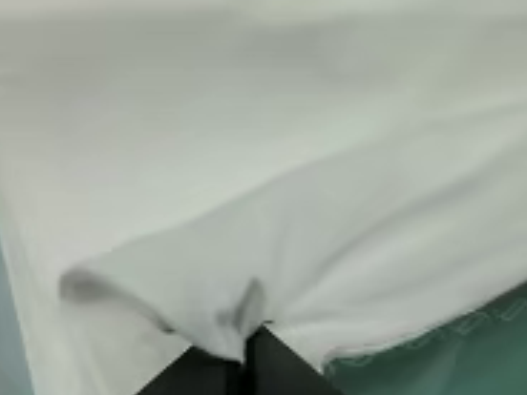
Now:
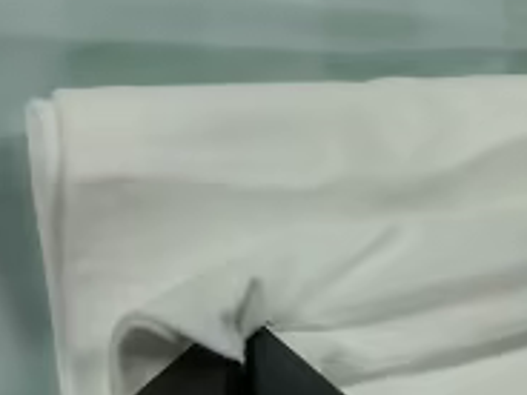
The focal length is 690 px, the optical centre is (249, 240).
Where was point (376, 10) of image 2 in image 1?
out of view
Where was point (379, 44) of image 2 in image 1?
out of view
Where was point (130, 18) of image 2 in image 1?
out of view
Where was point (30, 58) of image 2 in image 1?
out of view
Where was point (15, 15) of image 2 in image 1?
out of view
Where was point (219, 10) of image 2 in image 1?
out of view
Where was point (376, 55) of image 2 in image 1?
out of view
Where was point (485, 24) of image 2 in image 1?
out of view
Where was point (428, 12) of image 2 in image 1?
out of view
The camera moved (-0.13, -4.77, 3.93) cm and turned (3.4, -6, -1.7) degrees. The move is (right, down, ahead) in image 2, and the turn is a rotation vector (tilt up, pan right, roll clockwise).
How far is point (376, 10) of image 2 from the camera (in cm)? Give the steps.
Match in image 1: out of view, so can't triangulate
Estimated depth ~ 21.5 cm
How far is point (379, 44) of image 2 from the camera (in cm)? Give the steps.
Match in image 1: out of view, so can't triangulate
Estimated depth ~ 21.7 cm
